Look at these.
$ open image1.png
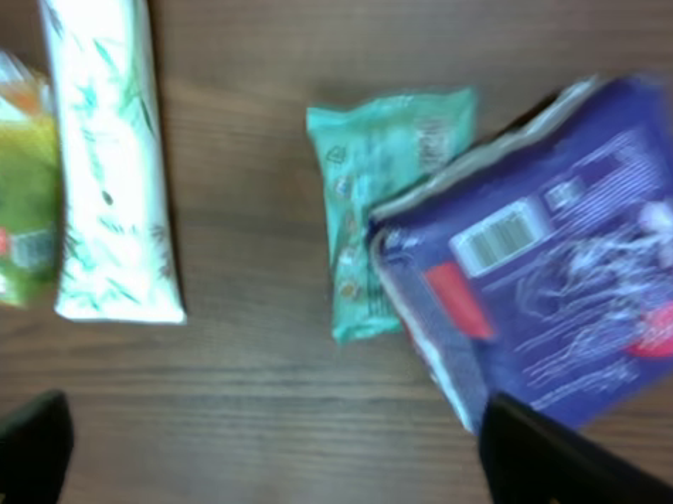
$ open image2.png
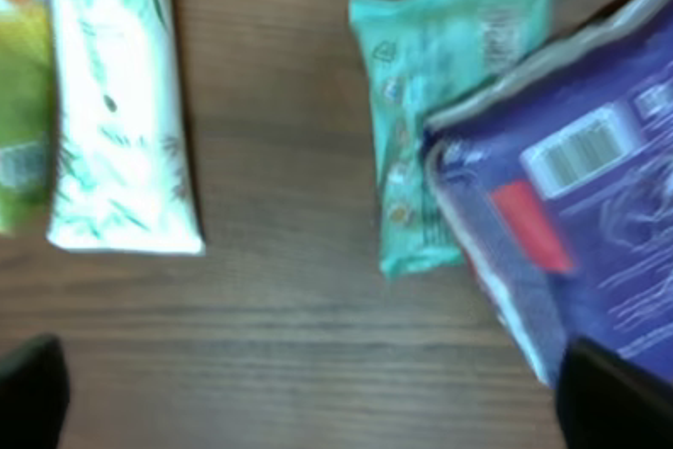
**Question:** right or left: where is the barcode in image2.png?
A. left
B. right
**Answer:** B.

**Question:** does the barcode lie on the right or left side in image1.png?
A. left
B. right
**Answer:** B.

